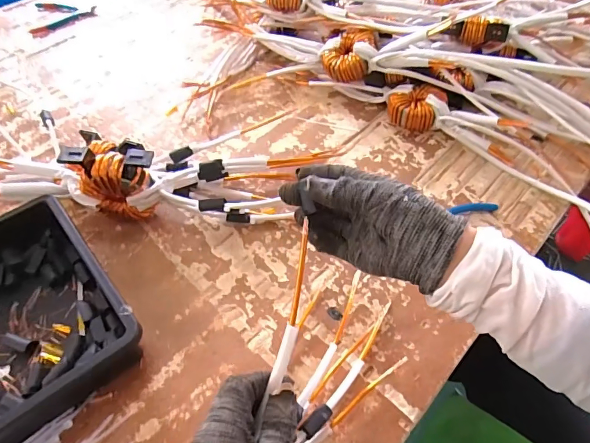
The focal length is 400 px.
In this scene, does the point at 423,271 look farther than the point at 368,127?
No

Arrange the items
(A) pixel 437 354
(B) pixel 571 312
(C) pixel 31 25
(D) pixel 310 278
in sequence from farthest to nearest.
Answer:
1. (C) pixel 31 25
2. (D) pixel 310 278
3. (A) pixel 437 354
4. (B) pixel 571 312

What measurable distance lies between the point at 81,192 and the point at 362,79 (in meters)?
0.440

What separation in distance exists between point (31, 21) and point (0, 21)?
71 mm

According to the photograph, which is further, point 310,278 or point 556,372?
point 310,278

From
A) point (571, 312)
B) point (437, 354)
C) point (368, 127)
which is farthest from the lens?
point (368, 127)

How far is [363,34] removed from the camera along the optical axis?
64.4cm

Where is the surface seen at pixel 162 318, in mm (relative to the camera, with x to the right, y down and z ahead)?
(-148, 110, 466)

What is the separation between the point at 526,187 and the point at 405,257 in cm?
36.5

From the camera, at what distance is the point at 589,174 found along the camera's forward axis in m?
0.545

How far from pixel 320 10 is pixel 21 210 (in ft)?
1.812

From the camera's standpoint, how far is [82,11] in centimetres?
93.9

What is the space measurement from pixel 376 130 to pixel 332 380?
0.400 m

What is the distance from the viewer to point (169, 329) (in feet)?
1.500

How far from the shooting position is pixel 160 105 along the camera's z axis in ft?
2.335

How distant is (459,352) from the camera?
0.409m

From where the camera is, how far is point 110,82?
0.776 metres

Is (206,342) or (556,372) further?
(206,342)

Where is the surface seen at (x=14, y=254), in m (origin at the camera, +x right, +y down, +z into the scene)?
(-0.332, 0.040, 0.506)

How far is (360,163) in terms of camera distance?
59.7 cm

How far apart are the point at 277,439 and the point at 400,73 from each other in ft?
1.778

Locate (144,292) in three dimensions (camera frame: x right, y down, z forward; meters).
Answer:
(-0.177, 0.084, 0.491)

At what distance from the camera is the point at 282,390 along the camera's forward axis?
0.307 metres
